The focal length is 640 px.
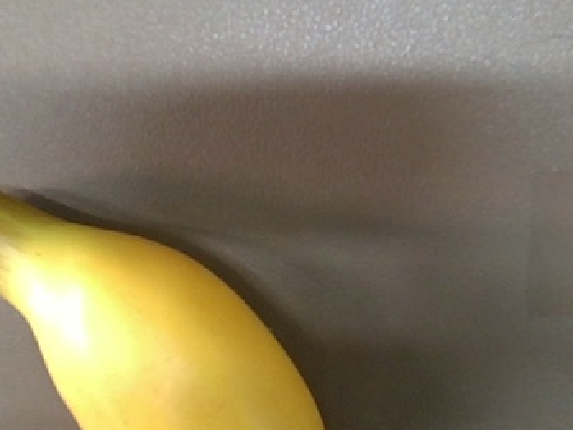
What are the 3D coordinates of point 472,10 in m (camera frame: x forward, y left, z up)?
(0.114, -0.032, 0.036)

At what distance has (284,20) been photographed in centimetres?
11.7

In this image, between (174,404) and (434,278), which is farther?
(434,278)

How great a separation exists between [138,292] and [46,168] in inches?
1.47

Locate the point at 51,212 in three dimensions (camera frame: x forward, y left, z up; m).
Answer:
(0.128, 0.048, 0.000)

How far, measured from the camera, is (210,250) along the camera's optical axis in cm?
12.7

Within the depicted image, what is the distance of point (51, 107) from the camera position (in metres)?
0.12

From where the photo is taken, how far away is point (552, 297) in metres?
0.12

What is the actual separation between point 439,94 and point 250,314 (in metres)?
0.05

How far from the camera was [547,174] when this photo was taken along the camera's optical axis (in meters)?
0.12

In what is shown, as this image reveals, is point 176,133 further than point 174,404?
Yes

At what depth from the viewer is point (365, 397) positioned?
5.14 inches

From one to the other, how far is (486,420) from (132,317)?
0.07 metres

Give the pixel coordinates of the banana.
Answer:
(191,424)

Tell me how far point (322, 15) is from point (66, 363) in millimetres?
76

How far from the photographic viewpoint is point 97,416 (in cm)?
10.6

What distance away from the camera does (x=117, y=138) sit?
0.405 ft
